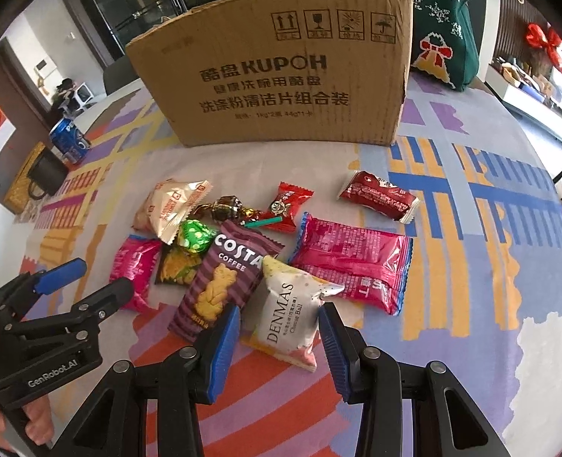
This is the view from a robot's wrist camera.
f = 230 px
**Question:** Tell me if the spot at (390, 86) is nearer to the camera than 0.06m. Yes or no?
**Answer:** no

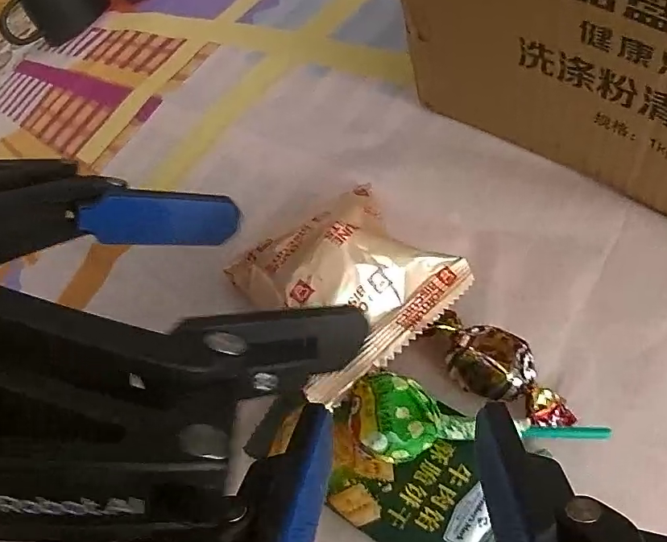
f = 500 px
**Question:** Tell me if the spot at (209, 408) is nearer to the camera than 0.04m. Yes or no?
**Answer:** no

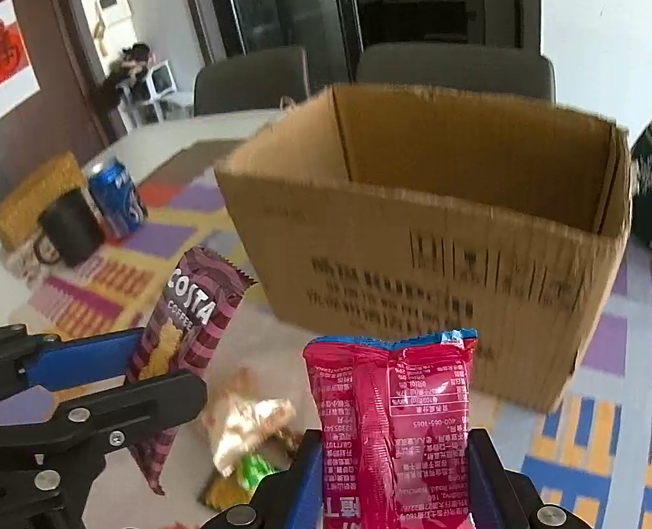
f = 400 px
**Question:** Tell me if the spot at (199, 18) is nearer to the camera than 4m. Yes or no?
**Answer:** yes

